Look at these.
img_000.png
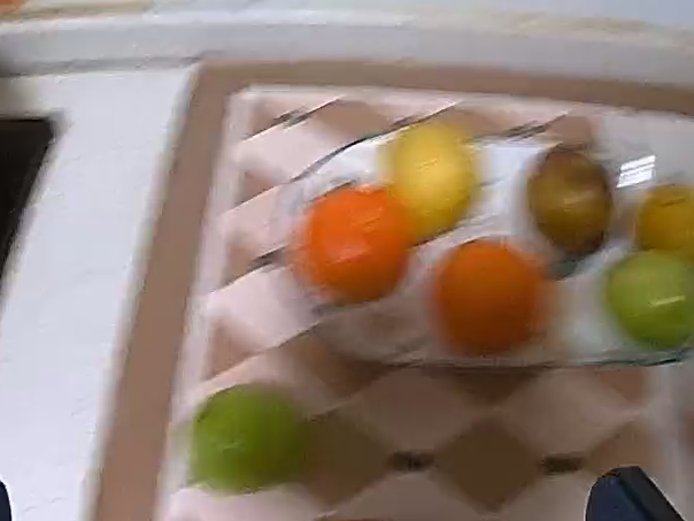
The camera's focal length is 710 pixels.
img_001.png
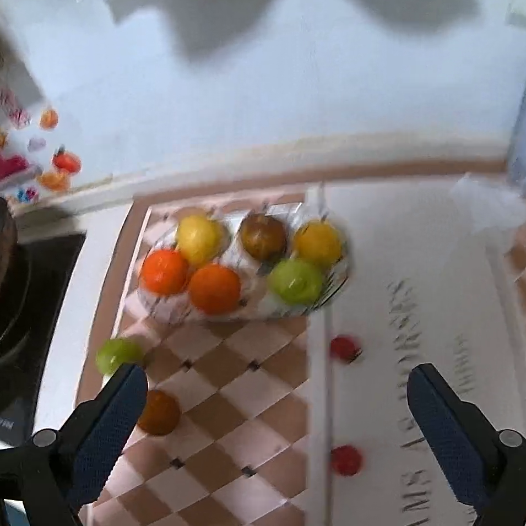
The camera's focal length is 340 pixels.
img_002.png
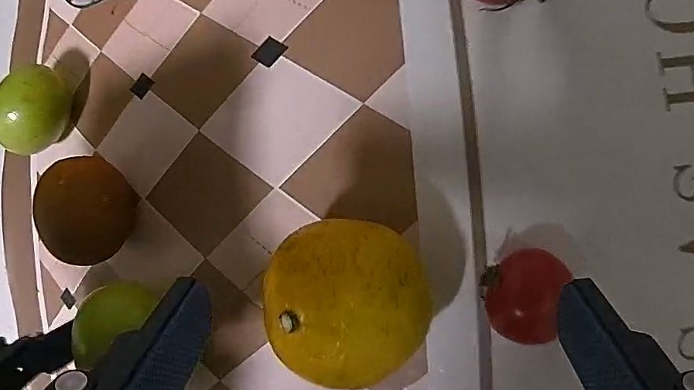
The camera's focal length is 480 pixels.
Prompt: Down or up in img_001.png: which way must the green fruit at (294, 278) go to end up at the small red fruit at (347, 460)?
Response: down

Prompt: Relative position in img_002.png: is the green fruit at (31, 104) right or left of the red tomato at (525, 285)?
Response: left

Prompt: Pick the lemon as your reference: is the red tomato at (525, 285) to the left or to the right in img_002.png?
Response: right

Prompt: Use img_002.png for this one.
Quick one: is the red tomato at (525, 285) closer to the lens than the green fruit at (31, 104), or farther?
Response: closer

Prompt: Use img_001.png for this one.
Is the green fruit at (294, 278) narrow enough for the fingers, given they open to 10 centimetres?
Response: yes

